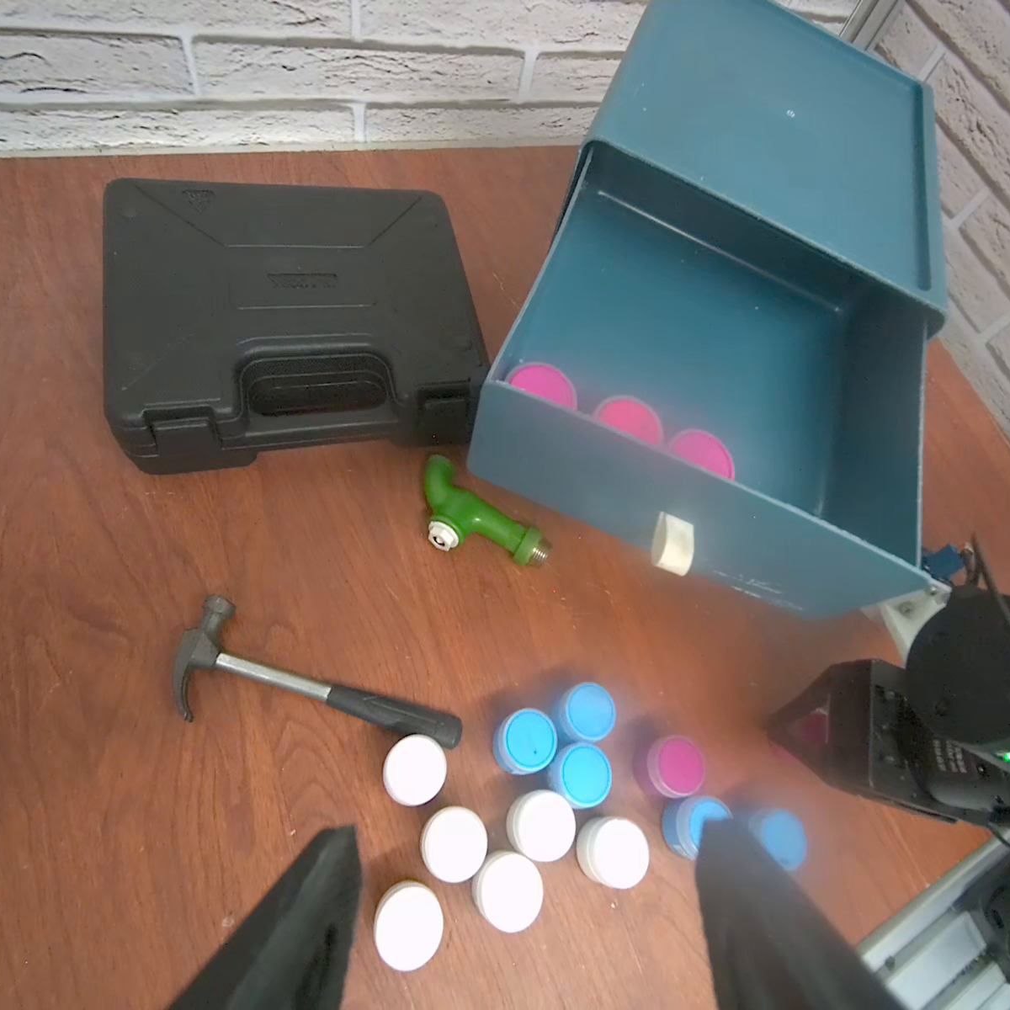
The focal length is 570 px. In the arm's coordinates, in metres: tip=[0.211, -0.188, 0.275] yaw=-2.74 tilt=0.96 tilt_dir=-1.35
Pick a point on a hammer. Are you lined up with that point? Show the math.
Hammer: at (380, 709)
Going straight down, the gripper lands at: (420, 831)
Offset right in the image ≈ -0.028 m
Offset up in the image ≈ 0.061 m
Image right, in the arm's axes = (cos(yaw), sin(yaw)) = (cos(-2.74), sin(-2.74)) = (-0.920, -0.391)
Image up, in the arm's axes = (-sin(yaw), cos(yaw)) = (0.391, -0.920)
Move = offset right × image right + offset up × image up = -0.028 × (-0.920, -0.391) + 0.061 × (0.391, -0.920) = (0.050, -0.045) m
New position = tip + move = (0.211, -0.188) + (0.050, -0.045) = (0.261, -0.233) m
Length of the move = √(0.050² + (-0.045)²) = 0.067 m
Lined up (within 0.02 m)? 0.067 ≥ 0.02, so no
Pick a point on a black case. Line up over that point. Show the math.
Black case: at (290, 324)
Going straight down, the gripper lands at: (420, 831)
Offset right in the image ≈ -0.111 m
Offset up in the image ≈ 0.273 m
Image right, in the arm's axes = (cos(yaw), sin(yaw)) = (cos(-2.74), sin(-2.74)) = (-0.920, -0.391)
Image up, in the arm's axes = (-sin(yaw), cos(yaw)) = (0.391, -0.920)
Move = offset right × image right + offset up × image up = -0.111 × (-0.920, -0.391) + 0.273 × (0.391, -0.920) = (0.209, -0.208) m
New position = tip + move = (0.211, -0.188) + (0.209, -0.208) = (0.420, -0.396) m
Length of the move = √(0.209² + (-0.208)²) = 0.295 m
Lined up before the move (within 0.02 m)? 0.295 ≥ 0.02, so no
